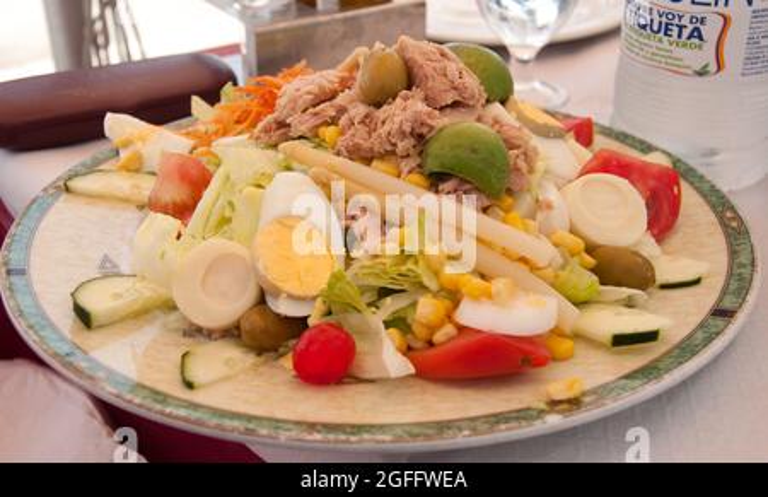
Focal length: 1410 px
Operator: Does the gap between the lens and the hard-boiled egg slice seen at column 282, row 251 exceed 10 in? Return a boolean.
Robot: true
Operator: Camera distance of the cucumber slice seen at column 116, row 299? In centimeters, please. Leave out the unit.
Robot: 56.1
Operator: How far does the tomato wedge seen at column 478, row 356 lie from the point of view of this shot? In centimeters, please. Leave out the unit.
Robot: 52.2
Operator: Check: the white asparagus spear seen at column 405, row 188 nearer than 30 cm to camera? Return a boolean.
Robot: false
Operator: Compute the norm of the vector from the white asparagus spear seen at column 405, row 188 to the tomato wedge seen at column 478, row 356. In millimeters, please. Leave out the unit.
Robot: 96
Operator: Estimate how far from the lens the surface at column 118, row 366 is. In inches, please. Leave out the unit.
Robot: 20.7
